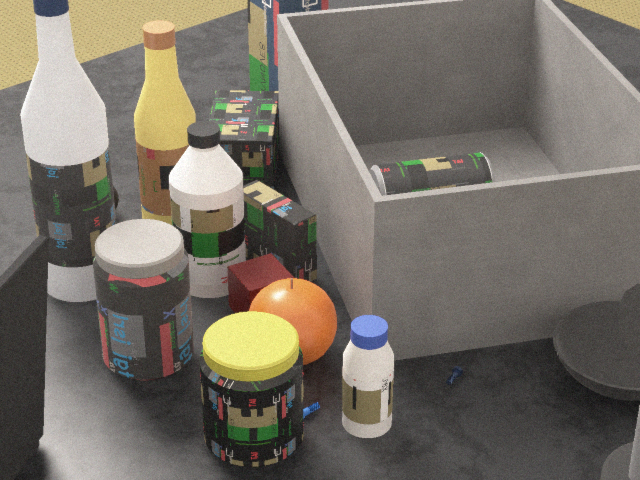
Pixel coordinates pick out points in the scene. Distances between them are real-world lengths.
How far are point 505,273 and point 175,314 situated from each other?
29.2 cm

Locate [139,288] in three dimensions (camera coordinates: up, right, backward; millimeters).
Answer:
(-41, -152, -1136)

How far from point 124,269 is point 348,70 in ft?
1.534

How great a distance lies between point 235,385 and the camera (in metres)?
1.054

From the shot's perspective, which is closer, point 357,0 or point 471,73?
point 471,73

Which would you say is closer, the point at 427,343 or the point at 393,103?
the point at 427,343

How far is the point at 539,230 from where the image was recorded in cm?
118.0

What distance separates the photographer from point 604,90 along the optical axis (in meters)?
1.354

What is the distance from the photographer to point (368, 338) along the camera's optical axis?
108.3 cm

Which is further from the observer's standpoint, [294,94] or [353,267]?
[294,94]

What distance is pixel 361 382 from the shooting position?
43.34 inches

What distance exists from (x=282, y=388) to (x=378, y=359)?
0.281ft

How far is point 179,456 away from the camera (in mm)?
1113

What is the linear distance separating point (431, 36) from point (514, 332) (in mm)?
411

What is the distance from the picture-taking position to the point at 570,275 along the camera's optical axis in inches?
47.86

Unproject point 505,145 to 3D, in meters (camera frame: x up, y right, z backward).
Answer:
(0.108, 0.213, -1.553)

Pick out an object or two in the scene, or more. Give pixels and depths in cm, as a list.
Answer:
- box [280, 230]: 129.7 cm
- bottle [160, 120]: 129.8 cm

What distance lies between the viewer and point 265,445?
1.084 m
